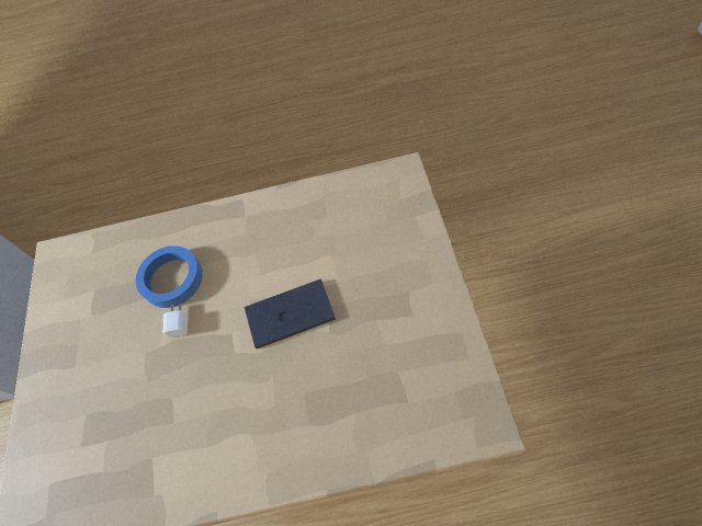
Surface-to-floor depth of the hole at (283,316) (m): 0.003
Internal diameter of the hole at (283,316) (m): 0.017
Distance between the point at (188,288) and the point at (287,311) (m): 0.169
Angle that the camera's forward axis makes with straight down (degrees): 30
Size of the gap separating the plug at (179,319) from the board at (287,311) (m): 0.093
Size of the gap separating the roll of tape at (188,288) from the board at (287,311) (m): 0.095
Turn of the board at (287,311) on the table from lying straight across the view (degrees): 19
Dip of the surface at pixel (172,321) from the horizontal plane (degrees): 1
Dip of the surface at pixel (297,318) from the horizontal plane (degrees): 0
